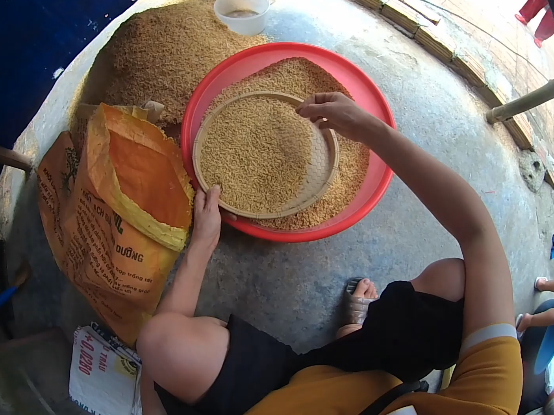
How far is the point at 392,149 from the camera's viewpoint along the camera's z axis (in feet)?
0.956

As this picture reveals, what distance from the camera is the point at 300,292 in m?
0.570

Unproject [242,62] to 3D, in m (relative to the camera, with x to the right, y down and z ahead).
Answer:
(-0.086, -0.353, 0.511)

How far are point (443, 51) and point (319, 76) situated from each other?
59.8cm

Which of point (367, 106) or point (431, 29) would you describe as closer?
point (367, 106)

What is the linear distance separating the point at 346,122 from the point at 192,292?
357mm

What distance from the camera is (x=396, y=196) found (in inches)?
23.72

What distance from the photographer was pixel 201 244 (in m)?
0.367

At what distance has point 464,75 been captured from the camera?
622 millimetres

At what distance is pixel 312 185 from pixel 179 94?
424 millimetres

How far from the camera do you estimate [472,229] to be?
0.222m

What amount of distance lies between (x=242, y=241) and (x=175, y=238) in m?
0.226

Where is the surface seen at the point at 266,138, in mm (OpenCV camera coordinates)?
(-21, -132, 449)

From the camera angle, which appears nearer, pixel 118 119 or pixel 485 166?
pixel 118 119

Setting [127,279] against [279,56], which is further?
[279,56]

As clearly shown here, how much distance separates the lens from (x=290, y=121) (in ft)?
1.497

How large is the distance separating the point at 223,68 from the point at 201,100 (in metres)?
0.089

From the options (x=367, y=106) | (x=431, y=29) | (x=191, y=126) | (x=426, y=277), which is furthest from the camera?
(x=431, y=29)

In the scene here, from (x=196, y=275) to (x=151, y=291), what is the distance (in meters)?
0.181

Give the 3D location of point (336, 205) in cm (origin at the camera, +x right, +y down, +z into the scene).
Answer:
(12.9, -0.4, 51.9)

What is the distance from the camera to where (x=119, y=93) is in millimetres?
498

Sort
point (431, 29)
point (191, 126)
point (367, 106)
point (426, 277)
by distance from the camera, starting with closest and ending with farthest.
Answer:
point (426, 277) < point (191, 126) < point (367, 106) < point (431, 29)

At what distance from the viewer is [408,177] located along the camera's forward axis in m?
0.292
